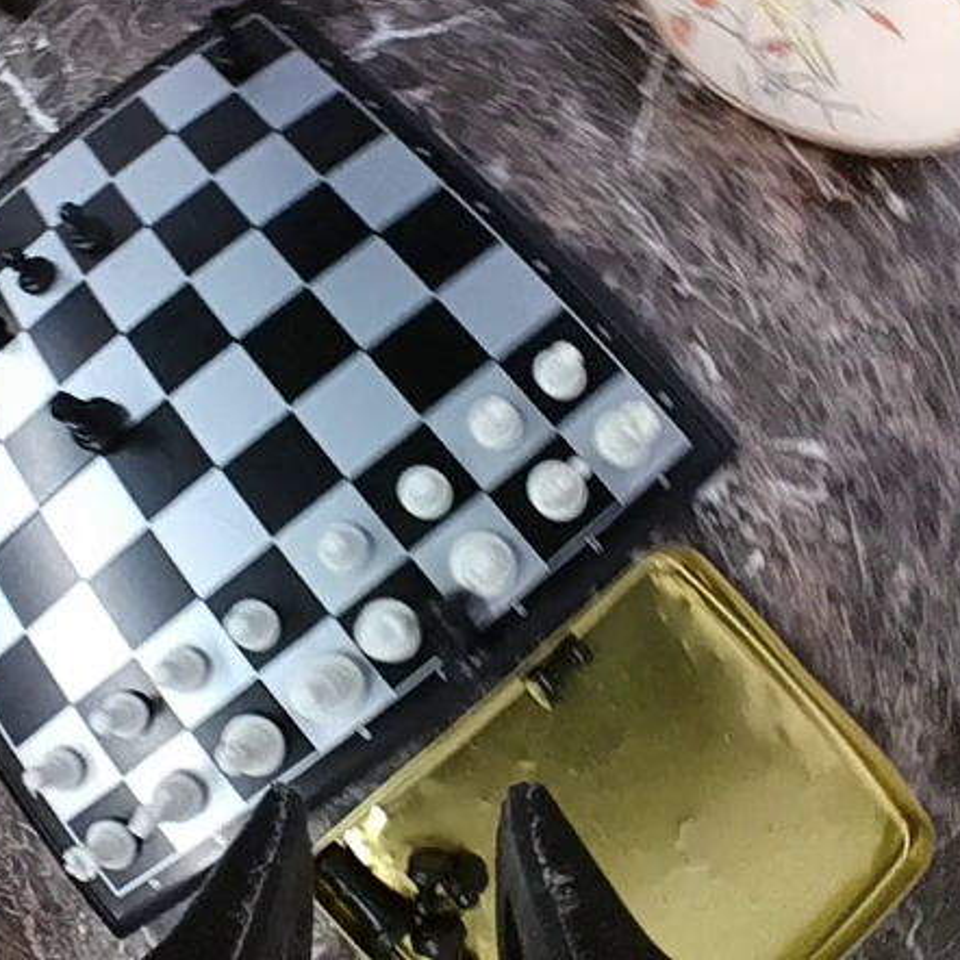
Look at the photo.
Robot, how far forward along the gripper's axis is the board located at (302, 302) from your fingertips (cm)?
That'd be 19.1 centimetres.
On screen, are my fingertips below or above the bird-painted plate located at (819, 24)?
The fingertips appear below the bird-painted plate located at (819, 24) in the picture.
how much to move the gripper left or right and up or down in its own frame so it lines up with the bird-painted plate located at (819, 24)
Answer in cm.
It's 19.9 centimetres right and 14.6 centimetres up.
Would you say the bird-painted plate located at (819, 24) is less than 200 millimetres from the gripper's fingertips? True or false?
false
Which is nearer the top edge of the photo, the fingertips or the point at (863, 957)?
The fingertips are closer to the top edge than the point at (863, 957).
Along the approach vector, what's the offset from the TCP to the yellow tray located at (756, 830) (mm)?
77 millimetres forward.
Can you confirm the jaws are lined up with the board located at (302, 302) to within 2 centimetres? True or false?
false
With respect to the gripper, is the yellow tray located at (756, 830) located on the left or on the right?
Confirmed: right.
